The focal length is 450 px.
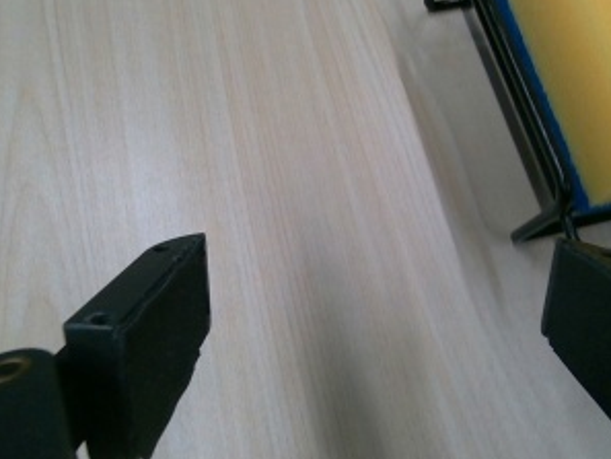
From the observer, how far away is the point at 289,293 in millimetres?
158

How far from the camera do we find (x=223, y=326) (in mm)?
156

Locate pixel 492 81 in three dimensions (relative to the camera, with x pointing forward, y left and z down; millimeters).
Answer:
(178, -77, -61)

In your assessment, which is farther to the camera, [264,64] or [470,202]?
[264,64]

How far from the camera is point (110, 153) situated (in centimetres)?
17.7

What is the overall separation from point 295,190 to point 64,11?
0.131 meters

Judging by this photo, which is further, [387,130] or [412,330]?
[387,130]

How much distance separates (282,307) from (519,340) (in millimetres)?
82

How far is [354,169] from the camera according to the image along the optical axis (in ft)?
0.559

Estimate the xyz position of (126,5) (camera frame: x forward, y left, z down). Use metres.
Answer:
(0.197, 0.077, -0.097)

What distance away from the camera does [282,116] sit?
0.178 m

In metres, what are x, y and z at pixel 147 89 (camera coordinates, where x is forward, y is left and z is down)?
(0.184, 0.064, -0.057)

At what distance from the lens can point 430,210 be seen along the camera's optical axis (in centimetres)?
16.4

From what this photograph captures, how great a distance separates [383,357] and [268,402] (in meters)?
0.041

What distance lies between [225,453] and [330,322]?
0.175 feet

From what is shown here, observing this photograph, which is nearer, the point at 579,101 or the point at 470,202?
the point at 579,101

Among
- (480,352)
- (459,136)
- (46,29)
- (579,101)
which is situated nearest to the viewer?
(579,101)

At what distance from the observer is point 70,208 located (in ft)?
0.561

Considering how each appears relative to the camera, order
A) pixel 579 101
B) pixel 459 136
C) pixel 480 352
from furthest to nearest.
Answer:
pixel 459 136
pixel 480 352
pixel 579 101

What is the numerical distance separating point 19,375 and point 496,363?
13.6 centimetres

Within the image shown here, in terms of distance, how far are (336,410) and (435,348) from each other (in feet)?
0.128

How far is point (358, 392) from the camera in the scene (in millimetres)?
148

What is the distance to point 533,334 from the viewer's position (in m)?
0.150
